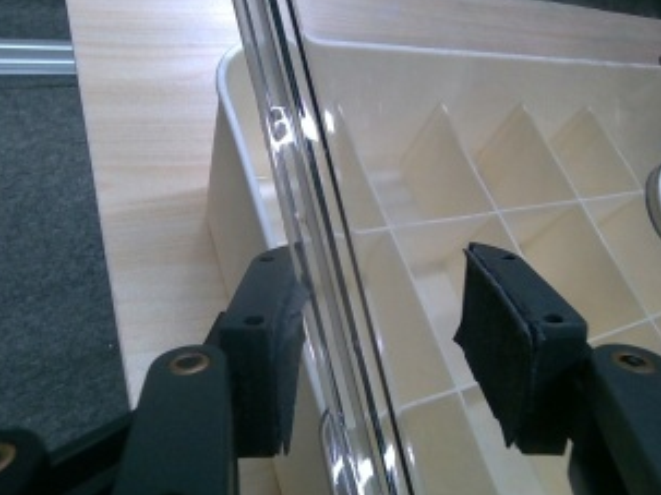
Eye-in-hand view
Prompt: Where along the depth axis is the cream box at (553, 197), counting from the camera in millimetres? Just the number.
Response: 240

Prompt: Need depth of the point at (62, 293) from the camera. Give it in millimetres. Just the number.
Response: 785

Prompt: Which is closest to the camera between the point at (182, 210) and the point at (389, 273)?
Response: point at (389, 273)

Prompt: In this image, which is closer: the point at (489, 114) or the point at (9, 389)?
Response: point at (489, 114)

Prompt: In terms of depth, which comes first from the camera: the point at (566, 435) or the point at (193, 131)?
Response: point at (566, 435)

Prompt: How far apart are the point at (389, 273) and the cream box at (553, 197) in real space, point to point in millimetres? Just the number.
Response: 115

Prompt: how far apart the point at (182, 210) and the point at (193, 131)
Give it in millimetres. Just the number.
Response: 46

